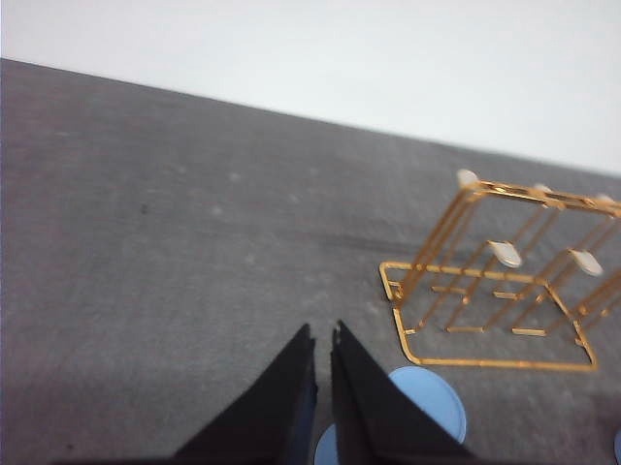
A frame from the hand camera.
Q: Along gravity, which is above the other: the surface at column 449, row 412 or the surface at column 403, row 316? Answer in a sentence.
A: Of the surface at column 449, row 412 and the surface at column 403, row 316, the surface at column 449, row 412 is higher.
